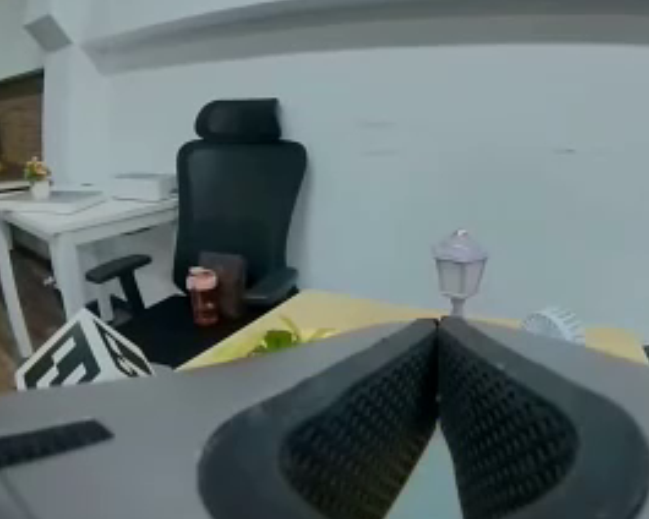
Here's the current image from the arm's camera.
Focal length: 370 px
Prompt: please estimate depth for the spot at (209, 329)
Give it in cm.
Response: ~128 centimetres

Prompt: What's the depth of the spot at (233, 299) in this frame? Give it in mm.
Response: ~1325 millimetres

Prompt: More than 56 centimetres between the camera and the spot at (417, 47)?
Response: Yes

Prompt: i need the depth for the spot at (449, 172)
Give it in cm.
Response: ~113 centimetres

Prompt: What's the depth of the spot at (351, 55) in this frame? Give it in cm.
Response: ~116 centimetres

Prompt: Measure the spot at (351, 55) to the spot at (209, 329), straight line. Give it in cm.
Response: ~104 centimetres

